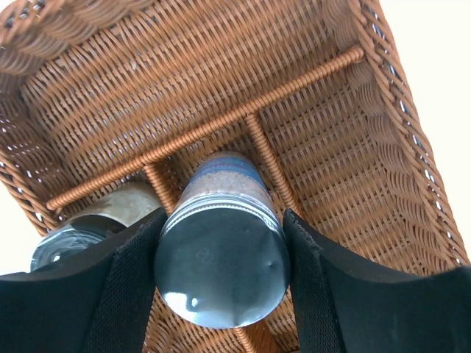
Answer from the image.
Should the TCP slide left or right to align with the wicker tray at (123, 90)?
left
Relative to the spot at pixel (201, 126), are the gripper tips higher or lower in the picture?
lower
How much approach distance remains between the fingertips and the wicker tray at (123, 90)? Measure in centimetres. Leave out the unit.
13.3
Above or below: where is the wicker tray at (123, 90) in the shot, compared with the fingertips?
above
